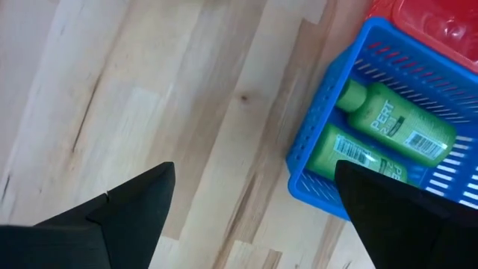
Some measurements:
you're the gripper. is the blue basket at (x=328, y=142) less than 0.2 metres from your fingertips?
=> Yep.
